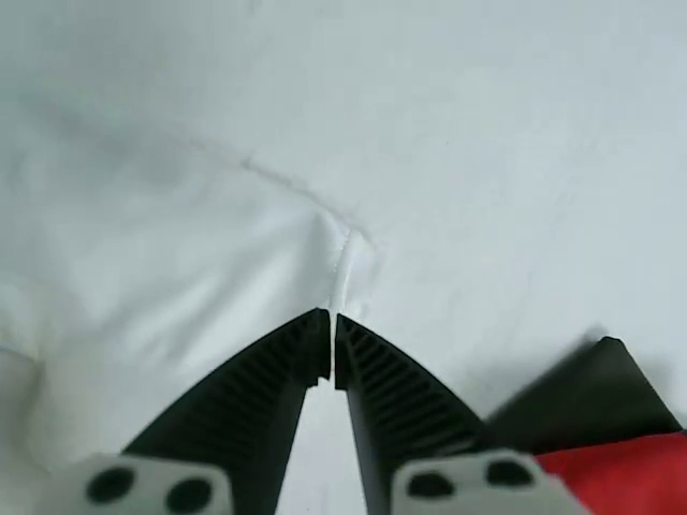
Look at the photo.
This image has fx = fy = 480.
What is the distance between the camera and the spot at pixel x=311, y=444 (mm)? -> about 286 mm
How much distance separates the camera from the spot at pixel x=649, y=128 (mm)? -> about 309 mm
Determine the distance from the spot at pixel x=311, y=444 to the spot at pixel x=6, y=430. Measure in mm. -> about 169 mm
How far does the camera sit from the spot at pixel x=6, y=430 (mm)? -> about 267 mm
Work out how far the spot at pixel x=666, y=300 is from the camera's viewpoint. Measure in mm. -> about 311 mm
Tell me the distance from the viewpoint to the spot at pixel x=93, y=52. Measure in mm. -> about 272 mm
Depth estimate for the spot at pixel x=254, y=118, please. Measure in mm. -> about 282 mm
